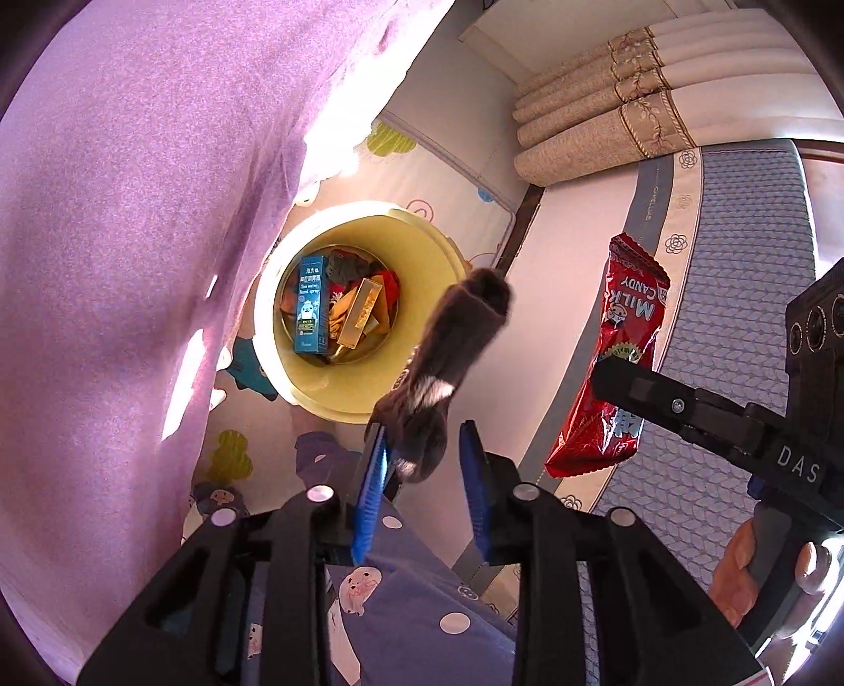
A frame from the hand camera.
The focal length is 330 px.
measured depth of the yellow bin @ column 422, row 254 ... 47.8 cm
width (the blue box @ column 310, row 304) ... 6.1 cm
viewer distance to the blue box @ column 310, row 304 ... 54.7 cm
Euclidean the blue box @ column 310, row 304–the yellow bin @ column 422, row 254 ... 22.0 cm
